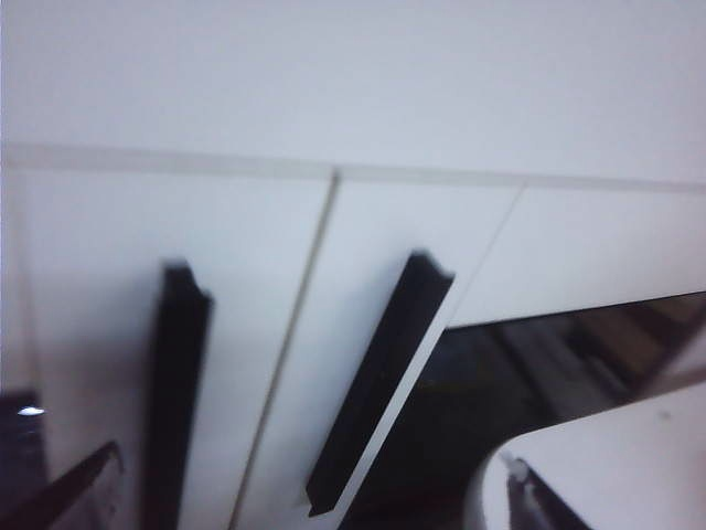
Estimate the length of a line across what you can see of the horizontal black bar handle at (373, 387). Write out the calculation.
Physical span ~ 1.6 cm
Edge pixels: (355, 378), (391, 396)
Apparent span = sqrt((391 - 355)**2 + (396 - 378)**2) = 40 px
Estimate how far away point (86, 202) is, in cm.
11.3
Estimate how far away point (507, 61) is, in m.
0.14
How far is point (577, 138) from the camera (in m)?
0.17
